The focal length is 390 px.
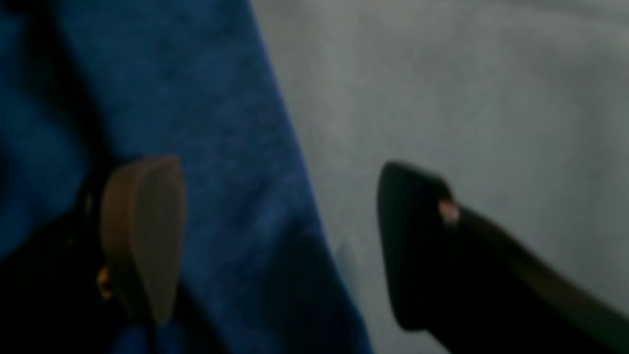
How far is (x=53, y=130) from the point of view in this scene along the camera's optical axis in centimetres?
13.3

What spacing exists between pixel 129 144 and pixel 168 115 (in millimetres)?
17

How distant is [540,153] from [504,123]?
0.017 metres

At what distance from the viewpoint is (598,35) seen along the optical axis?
0.572 ft

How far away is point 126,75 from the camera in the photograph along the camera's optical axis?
0.137 meters

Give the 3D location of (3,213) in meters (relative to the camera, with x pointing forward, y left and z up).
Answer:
(0.122, 0.106, -0.012)

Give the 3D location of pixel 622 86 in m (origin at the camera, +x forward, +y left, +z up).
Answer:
(0.169, -0.121, 0.035)

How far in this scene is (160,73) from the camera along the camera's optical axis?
0.463 feet

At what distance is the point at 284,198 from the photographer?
5.37 inches

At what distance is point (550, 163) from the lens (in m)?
0.154

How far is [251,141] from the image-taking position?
14.1 cm

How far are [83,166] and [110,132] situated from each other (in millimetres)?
16

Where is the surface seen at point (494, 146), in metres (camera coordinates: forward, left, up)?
(0.154, -0.066, 0.011)

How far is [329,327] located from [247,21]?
116 millimetres

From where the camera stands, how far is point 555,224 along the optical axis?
148mm

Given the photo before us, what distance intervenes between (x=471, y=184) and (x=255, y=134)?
8.0 cm

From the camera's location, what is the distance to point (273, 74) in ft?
0.490

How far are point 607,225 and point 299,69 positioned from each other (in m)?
0.126
